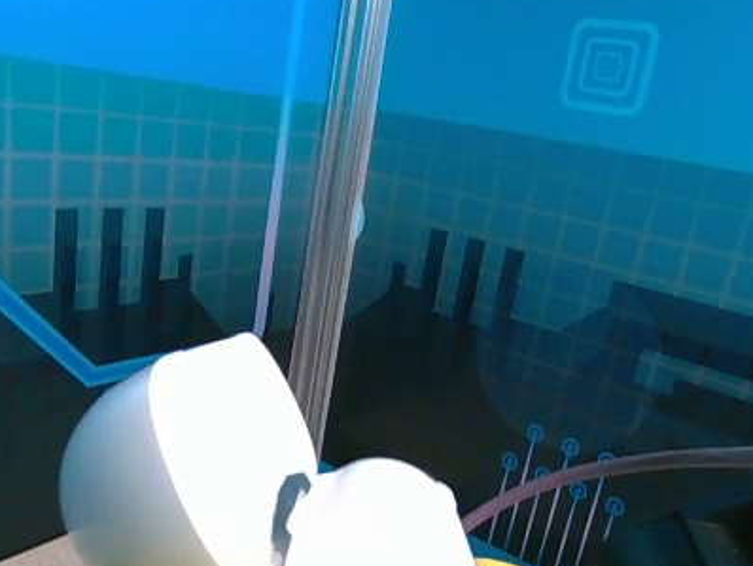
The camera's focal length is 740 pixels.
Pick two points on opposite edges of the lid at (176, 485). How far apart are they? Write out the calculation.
True size ≈ 2.6 cm
Edge pixels: (66, 519), (313, 445)
Apparent size = √((313 - 66)² + (519 - 445)²) = 258 px
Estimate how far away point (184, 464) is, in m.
0.07
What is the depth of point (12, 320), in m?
0.57
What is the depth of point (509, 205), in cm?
70.7
